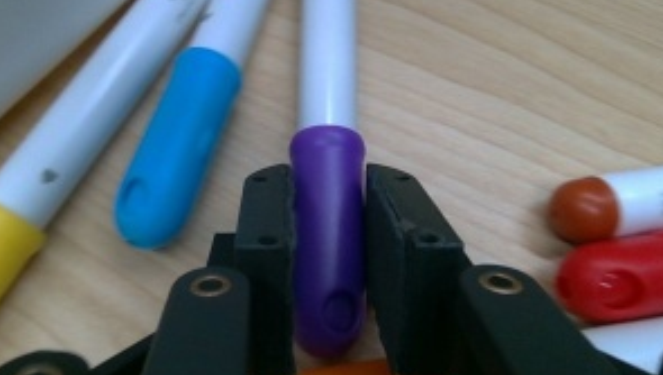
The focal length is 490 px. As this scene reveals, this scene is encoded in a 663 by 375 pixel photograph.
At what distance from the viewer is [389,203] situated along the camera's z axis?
8.1 centimetres

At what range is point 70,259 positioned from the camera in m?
0.10

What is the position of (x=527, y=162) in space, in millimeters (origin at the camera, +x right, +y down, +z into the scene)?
(50, -6, 130)

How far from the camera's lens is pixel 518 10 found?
6.00 inches

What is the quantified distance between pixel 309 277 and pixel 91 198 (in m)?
0.06

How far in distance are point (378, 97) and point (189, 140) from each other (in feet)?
0.18

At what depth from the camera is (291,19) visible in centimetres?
14.0

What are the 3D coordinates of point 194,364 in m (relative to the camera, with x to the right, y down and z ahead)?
(-0.015, 0.019, 0.053)

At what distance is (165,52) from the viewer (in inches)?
4.72

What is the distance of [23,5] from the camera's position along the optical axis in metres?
0.09

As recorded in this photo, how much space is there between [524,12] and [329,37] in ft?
0.24

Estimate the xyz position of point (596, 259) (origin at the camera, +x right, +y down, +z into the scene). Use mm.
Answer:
(54, 15, 106)

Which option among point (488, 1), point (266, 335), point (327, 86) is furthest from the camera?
point (488, 1)

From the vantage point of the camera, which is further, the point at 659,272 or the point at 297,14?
the point at 297,14

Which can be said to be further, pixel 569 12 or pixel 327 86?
pixel 569 12

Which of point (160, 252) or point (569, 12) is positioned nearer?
point (160, 252)

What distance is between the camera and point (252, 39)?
128 millimetres

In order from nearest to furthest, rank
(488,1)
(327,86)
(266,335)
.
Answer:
(266,335) → (327,86) → (488,1)

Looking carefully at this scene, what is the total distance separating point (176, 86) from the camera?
10.7 cm

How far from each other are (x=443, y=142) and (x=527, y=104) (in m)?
0.03

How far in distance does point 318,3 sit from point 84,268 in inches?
3.43

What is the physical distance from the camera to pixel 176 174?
0.321ft
